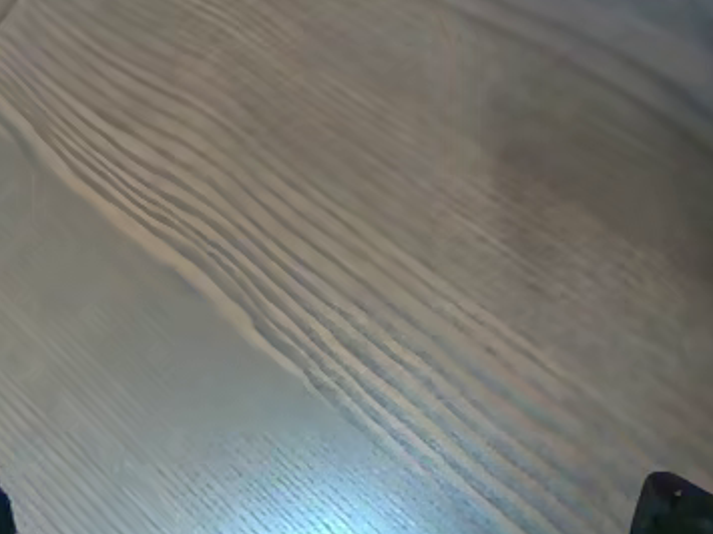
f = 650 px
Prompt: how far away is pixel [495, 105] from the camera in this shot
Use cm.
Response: 32.8 cm.

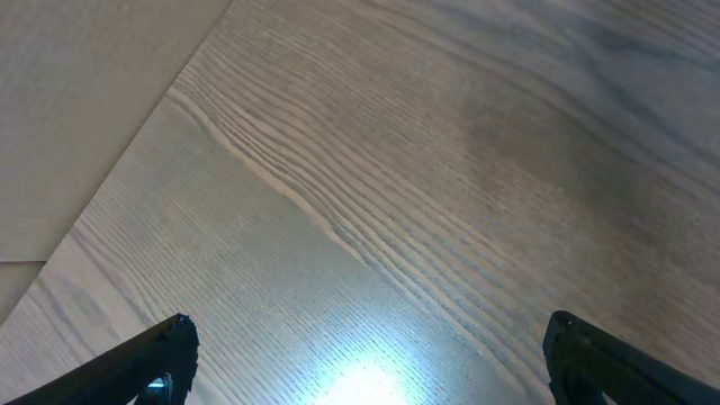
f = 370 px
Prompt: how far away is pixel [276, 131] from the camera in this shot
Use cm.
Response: 36.7 cm.

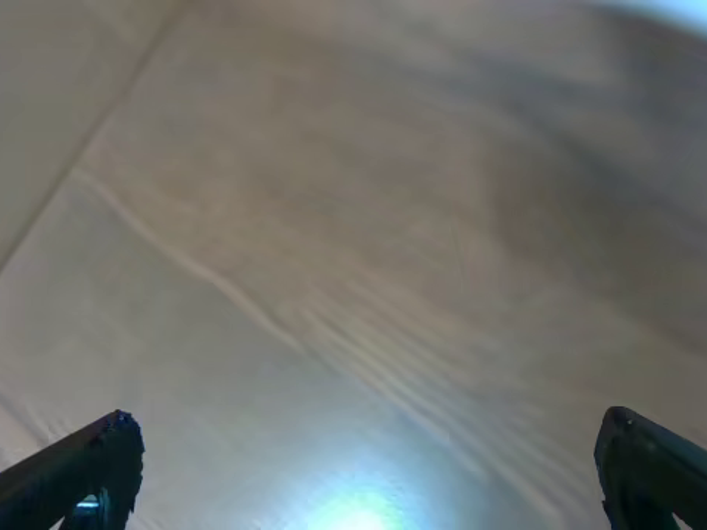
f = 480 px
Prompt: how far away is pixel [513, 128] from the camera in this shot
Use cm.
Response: 36.0 cm.

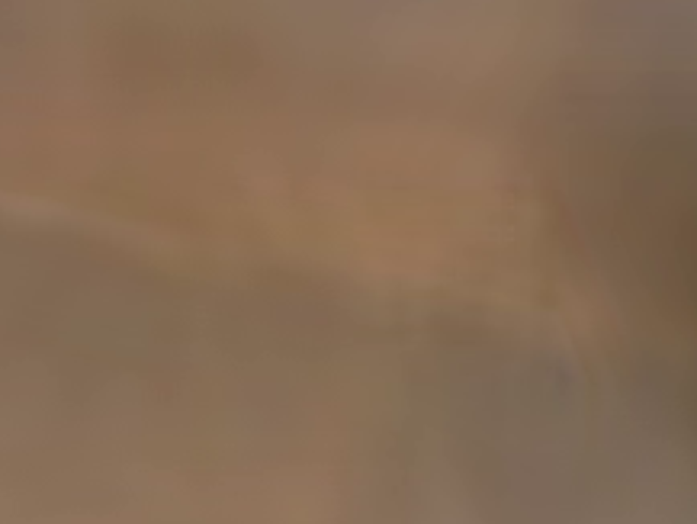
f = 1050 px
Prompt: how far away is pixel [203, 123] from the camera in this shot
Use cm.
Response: 51.2 cm.

